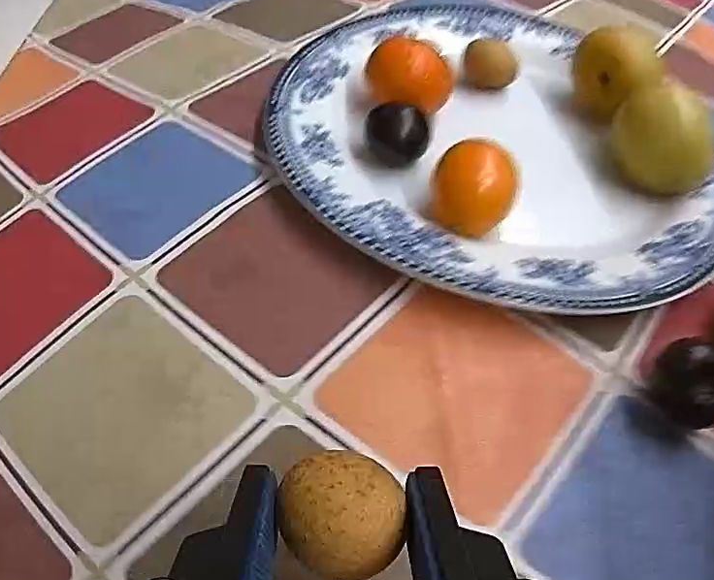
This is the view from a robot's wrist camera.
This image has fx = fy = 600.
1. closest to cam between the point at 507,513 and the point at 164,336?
the point at 507,513
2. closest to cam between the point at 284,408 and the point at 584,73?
the point at 284,408
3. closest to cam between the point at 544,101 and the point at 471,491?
the point at 471,491
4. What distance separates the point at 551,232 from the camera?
roughly 22.2 cm
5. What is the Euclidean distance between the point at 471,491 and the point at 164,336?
roughly 10.9 cm
